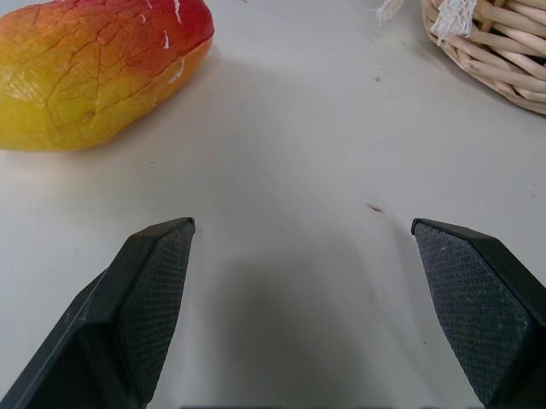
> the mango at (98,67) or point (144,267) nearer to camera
point (144,267)
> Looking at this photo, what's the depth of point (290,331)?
about 10.3 centimetres
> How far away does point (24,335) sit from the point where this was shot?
about 9.8 centimetres
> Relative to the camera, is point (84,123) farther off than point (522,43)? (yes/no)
no
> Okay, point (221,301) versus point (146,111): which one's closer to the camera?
point (221,301)
